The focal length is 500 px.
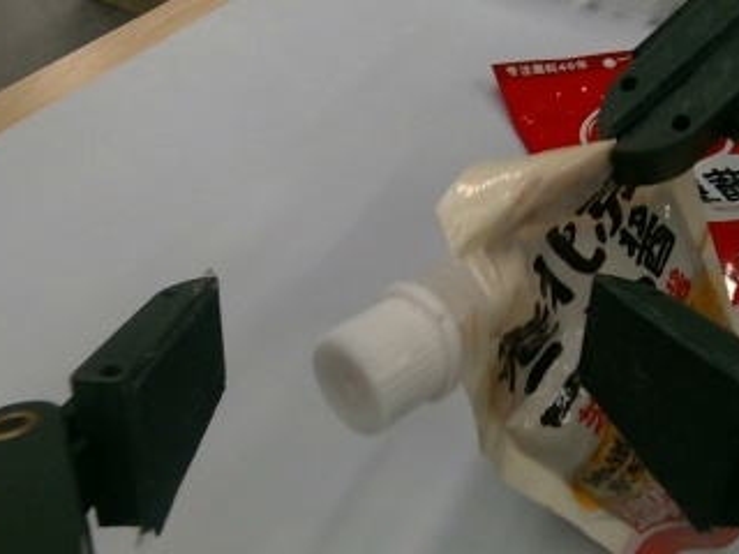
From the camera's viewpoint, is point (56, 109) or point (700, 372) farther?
point (56, 109)

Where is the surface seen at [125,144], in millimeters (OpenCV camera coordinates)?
(-152, -83, 306)

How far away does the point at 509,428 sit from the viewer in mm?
119

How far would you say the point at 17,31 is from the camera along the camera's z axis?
1615 millimetres

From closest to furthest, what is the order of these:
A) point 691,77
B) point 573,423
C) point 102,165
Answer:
point 691,77, point 573,423, point 102,165

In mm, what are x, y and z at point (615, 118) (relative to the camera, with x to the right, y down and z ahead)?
(48, -31, 100)

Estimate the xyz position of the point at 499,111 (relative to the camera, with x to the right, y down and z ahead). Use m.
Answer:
(0.082, -0.104, 0.318)

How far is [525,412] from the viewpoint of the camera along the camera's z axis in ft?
0.387

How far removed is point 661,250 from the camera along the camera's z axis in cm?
12.0

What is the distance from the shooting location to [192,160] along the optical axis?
0.295 metres

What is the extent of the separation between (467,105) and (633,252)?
0.756 feet

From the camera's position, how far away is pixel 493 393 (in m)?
0.111

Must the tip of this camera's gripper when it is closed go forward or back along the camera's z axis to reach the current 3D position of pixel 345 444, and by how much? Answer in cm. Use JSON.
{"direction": "forward", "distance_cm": 8.0}

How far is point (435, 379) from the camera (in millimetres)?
88

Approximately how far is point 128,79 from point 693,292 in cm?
36.9

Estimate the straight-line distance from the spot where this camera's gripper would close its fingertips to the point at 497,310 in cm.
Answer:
2.6

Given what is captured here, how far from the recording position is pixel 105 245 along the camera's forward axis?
0.257m

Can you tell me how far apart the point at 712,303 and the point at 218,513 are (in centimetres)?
16.7

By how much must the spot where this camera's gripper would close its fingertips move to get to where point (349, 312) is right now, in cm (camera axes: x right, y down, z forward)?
(-1.4, 0.9, 11.6)

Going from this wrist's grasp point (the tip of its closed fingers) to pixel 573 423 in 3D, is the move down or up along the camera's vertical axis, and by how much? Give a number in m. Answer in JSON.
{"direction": "down", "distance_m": 0.026}

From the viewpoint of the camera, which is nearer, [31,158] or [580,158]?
[580,158]

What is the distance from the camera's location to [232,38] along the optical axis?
38.0cm

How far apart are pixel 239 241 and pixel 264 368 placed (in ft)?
0.247

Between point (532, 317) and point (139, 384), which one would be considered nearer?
point (139, 384)

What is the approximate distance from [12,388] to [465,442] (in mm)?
191

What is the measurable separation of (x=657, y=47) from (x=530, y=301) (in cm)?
5.6

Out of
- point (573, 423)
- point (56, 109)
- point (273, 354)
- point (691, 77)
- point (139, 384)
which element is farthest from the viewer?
point (56, 109)
